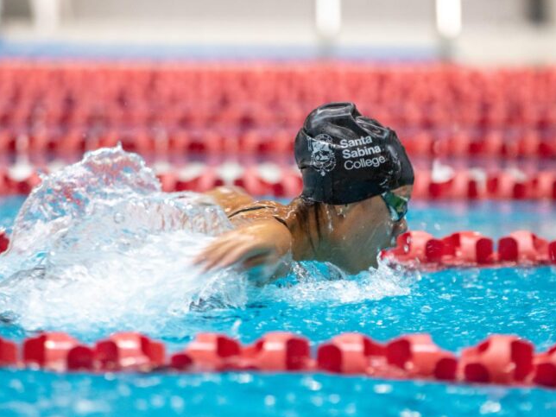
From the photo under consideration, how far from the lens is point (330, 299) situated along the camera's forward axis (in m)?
6.51

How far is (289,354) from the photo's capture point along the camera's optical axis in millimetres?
5188

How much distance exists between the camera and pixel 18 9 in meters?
25.3

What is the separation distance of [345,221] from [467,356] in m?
1.10

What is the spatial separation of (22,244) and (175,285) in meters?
1.29

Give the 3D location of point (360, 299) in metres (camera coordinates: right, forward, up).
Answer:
(0.27, 6.58, -0.29)

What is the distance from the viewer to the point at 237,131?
14.8 m

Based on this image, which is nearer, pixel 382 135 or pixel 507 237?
pixel 382 135

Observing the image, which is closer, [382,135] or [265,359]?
[265,359]

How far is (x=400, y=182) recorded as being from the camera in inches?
243

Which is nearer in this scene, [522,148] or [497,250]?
[497,250]

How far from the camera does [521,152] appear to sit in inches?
518

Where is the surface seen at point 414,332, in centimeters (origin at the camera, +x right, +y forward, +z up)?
(41, 602, -37)

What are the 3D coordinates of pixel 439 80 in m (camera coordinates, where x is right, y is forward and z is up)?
(1.37, 17.26, 1.09)

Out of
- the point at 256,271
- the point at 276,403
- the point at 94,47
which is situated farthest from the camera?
the point at 94,47

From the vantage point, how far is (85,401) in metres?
4.58

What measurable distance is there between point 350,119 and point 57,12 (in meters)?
20.5

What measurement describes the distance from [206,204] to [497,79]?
11071mm

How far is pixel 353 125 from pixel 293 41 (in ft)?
63.6

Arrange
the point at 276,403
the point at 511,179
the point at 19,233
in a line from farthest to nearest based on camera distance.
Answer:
the point at 511,179 > the point at 19,233 > the point at 276,403

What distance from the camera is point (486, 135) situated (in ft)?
48.0

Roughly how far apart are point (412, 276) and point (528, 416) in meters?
2.82

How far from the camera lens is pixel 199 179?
10794mm
